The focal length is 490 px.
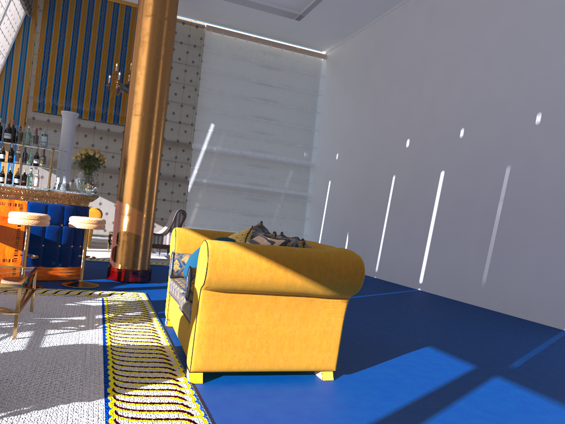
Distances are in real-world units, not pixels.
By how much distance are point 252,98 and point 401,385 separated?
1089 centimetres

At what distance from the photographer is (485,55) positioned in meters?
7.88

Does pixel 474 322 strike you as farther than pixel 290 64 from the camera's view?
No

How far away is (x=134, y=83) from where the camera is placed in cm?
618

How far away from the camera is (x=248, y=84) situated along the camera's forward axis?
512 inches

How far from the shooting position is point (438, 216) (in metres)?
8.55

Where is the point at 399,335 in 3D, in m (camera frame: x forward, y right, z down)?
(4.74, 1.03, 1.14)

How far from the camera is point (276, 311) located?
295 cm

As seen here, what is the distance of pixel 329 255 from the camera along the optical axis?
2.96m

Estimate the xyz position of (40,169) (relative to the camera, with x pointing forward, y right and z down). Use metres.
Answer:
(6.77, -3.49, -0.66)

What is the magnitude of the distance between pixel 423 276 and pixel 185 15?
28.5ft

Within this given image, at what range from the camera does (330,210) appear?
12.6 m

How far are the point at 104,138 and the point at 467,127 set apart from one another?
836 cm

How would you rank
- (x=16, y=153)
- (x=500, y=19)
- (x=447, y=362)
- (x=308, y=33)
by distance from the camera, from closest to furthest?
(x=447, y=362) → (x=16, y=153) → (x=500, y=19) → (x=308, y=33)

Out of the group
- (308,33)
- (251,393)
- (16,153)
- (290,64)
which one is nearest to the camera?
(251,393)

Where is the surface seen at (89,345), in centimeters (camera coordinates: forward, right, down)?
(330, -137, 87)

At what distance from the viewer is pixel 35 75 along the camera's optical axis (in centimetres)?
1129

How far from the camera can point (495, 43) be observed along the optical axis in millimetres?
7712

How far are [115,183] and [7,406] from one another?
34.0 ft

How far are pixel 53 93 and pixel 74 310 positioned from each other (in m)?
8.70

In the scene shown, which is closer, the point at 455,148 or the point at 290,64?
the point at 455,148

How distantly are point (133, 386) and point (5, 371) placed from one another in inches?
27.9

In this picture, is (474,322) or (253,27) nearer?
(474,322)
